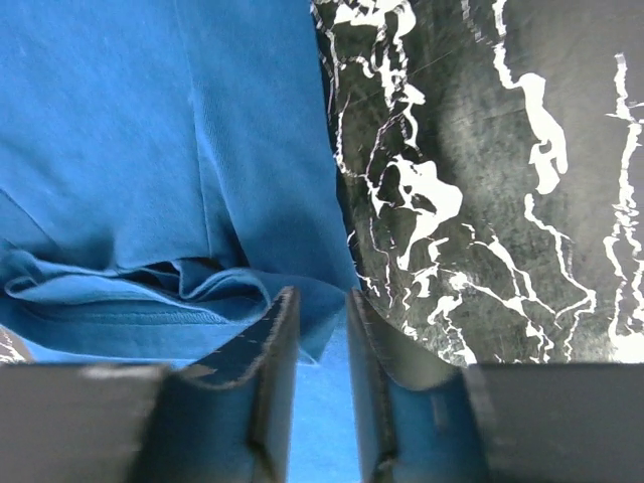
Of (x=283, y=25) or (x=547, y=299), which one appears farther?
(x=547, y=299)

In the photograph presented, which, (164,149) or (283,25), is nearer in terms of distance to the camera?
(283,25)

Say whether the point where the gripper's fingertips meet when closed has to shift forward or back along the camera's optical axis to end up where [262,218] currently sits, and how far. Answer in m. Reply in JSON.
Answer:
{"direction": "forward", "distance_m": 0.033}

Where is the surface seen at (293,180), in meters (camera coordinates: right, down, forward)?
(-0.015, -0.029, 0.178)

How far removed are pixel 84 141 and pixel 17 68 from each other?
40 mm

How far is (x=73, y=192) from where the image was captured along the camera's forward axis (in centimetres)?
19.9

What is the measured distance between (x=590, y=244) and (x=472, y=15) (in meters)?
0.116

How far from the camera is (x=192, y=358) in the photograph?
212 mm

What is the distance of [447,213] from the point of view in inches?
7.40

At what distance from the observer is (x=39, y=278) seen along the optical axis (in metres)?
0.217

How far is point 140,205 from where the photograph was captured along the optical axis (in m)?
0.185

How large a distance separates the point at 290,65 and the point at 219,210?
7.1 centimetres

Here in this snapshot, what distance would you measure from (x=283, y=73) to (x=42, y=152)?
0.128 meters

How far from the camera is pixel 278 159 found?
0.174 m

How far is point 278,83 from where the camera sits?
16.7 centimetres

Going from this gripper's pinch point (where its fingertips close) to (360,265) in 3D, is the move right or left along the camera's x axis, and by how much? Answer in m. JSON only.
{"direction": "right", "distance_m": 0.020}

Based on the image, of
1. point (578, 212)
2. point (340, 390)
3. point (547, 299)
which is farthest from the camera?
point (340, 390)

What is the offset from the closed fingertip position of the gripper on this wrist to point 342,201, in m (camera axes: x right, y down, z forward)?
(0.010, -0.041, 0.044)

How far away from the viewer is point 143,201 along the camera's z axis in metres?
0.184

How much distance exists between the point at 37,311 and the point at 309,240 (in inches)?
6.55

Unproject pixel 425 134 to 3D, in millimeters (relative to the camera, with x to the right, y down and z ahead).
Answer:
(44, -49, 174)

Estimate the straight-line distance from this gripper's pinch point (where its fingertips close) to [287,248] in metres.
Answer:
0.045

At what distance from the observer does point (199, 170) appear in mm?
178

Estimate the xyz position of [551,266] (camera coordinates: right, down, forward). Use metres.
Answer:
(0.111, 0.010, 0.192)

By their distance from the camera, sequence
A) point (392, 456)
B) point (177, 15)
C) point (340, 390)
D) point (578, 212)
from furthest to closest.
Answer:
point (340, 390) > point (578, 212) > point (177, 15) > point (392, 456)

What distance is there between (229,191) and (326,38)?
77 mm

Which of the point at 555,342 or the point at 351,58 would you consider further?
the point at 555,342
